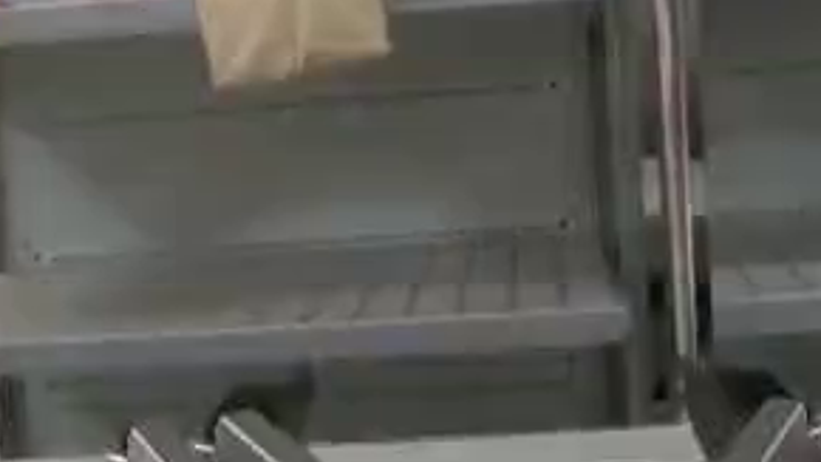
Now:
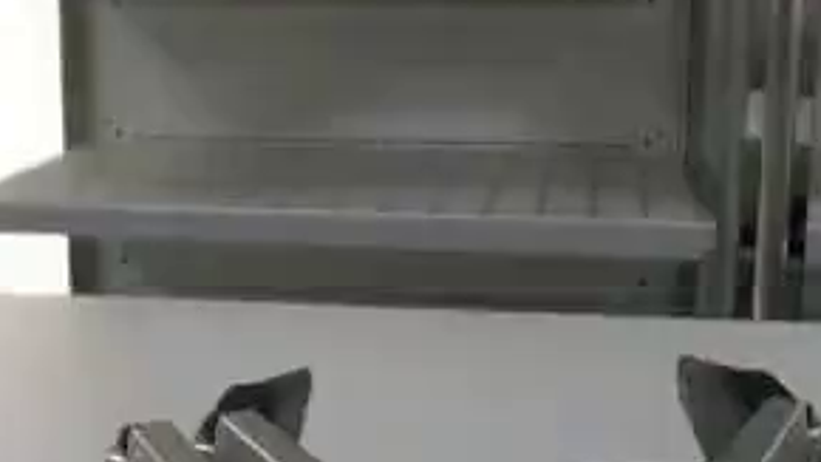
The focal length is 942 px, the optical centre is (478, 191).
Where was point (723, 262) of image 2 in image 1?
[641, 342]
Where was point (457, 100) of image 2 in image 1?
[375, 199]
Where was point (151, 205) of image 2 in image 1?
[72, 337]
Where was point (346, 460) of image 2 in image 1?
out of view
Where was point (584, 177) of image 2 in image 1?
[505, 266]
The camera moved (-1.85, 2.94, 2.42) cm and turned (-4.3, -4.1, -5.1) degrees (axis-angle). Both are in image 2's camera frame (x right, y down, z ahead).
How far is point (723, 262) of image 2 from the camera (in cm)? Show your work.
In image 1: (641, 342)
Lens distortion: small
Without the rotation = (641, 342) rotated by (4.3, 4.1, 5.1) degrees = (698, 289)
Disparity in y = 289 − 262 = 27 px
Pixels from centre = 289 − 191 = 98 px
Depth = (focal length × move down − pixels from centre × move ahead) ÷ disparity = (942 × 2.94 − 98 × 2.42) ÷ 27 = (2769.48 − 237.16) ÷ 27 = 2532.32 ÷ 27 = 93.8 cm
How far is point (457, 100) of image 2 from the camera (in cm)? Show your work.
In image 1: (375, 199)
Lens distortion: small
Without the rotation = (375, 199) rotated by (4.3, 4.1, 5.1) degrees = (445, 122)
Disparity in y = 122 − 100 = 22 px
Pixels from centre = 122 − 191 = -69 px
Depth = (focal length × move down − pixels from centre × move ahead) ÷ disparity = (942 × 2.94 − (-69) × 2.42) ÷ 22 = (2769.48 − (-166.98)) ÷ 22 = 2936.46 ÷ 22 = 133.5 cm
